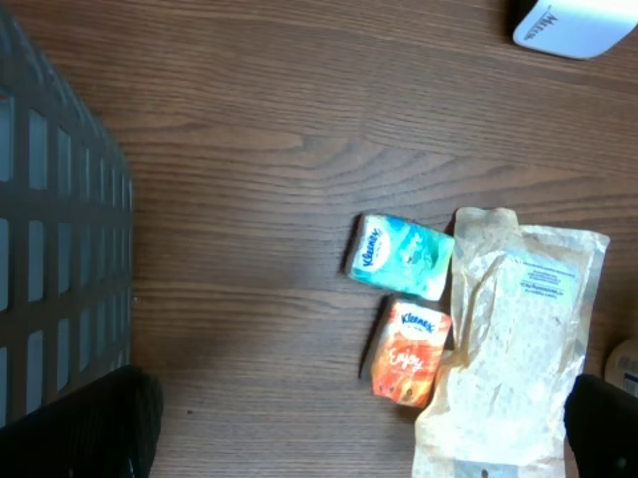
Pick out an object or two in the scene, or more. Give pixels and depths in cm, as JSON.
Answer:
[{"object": "pouch", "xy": [517, 347], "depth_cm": 32.5}]

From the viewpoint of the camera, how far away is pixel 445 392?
0.322m

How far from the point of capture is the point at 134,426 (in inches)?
3.66

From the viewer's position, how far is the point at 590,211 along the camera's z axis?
37.2 cm

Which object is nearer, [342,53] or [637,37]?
[342,53]

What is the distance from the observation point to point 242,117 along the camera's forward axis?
0.339 meters

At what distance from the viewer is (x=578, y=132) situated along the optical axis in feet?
1.217

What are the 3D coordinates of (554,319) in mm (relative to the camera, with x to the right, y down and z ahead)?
(191, 65, 331)

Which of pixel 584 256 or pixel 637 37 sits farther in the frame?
pixel 637 37

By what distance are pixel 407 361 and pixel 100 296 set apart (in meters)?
0.214

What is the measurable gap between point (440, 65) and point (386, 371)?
25.5 centimetres

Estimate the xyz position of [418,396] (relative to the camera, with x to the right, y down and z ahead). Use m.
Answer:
(0.077, 0.122, 0.329)

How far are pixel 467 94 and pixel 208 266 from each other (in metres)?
0.256

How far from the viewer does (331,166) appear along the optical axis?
34.7 centimetres

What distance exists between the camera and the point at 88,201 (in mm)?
210

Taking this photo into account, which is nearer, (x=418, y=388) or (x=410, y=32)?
(x=418, y=388)

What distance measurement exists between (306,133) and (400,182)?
8.6 centimetres

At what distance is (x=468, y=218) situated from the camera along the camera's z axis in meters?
0.349
